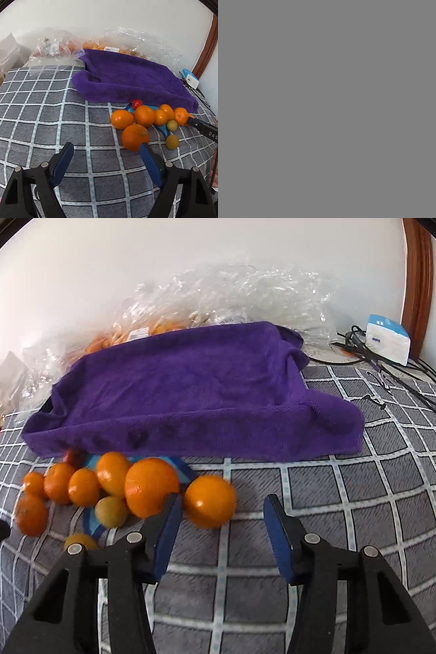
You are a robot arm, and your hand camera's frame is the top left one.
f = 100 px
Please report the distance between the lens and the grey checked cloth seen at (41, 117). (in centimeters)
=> about 14.4 cm
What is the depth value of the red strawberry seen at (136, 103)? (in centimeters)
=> about 19.1 cm
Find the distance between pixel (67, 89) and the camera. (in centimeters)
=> about 19.3 cm
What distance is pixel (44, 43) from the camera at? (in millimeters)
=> about 237 mm
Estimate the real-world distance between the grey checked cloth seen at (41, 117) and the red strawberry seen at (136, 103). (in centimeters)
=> about 17.2 cm
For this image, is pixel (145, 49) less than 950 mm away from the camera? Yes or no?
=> yes
